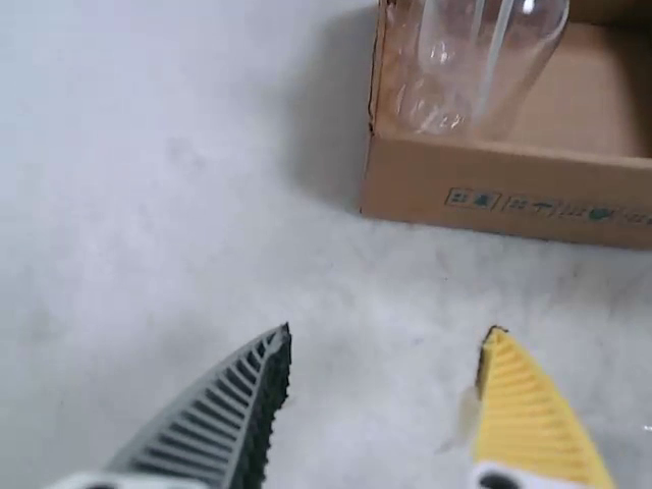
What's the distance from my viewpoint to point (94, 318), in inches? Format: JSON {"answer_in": 7.2}
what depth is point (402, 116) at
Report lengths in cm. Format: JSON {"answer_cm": 21.9}
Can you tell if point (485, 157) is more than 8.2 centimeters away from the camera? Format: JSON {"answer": true}
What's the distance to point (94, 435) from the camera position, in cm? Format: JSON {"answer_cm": 16.1}
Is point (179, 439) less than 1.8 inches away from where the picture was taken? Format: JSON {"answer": false}
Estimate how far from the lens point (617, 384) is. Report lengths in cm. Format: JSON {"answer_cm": 16.5}
